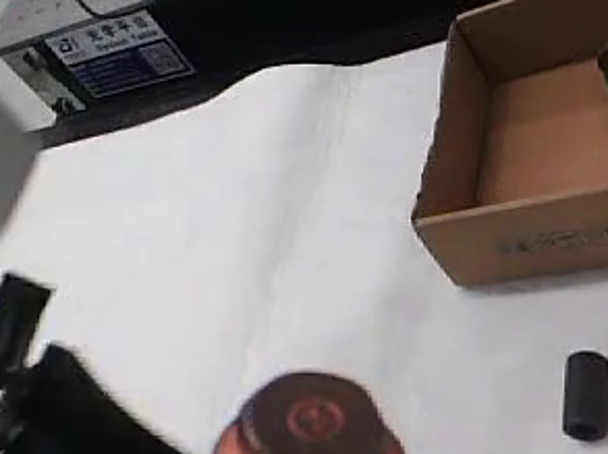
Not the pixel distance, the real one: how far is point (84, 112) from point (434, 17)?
37.7 centimeters
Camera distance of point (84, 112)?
95.5 centimeters
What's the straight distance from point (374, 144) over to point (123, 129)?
30.9 centimeters
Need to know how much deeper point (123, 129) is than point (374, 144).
23.6 centimeters
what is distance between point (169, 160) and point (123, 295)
12.0 centimeters
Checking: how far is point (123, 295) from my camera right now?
67.4 centimeters
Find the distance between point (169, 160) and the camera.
74.6 centimeters
